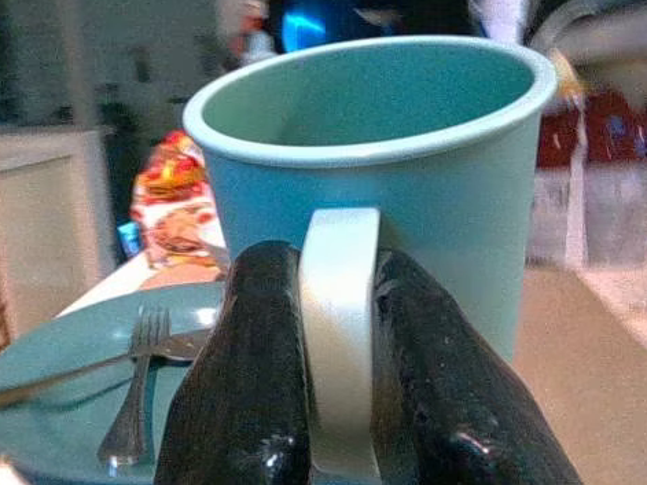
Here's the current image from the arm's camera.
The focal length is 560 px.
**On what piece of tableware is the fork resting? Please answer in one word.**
Plate

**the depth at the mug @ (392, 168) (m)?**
Roughly 0.097 meters

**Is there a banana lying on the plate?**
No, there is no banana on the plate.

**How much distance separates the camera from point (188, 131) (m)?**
Roughly 0.123 meters

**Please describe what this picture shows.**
Two black gripper fingers hold the handle of a light teal mug beside a teal plate with metal cutlery on it, with a blurred room in the background.

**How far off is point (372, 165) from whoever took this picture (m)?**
Roughly 0.096 meters

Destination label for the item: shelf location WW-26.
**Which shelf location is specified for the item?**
Shelf location WW-26

